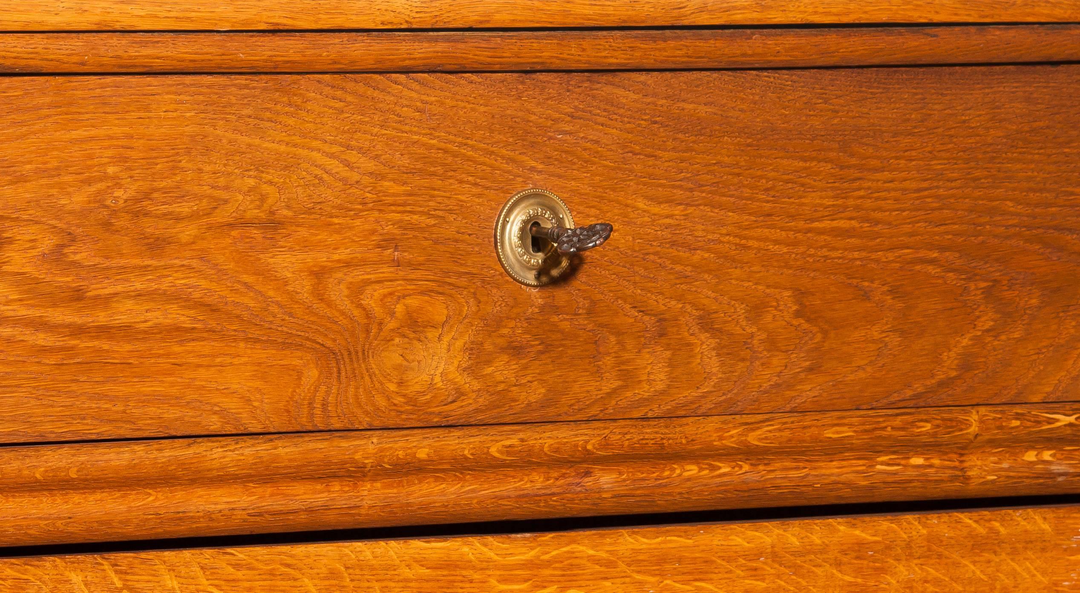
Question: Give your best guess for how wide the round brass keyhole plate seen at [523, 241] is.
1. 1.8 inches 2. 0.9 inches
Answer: 1. 1.8 inches

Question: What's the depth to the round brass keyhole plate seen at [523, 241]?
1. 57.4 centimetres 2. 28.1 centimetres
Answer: 1. 57.4 centimetres

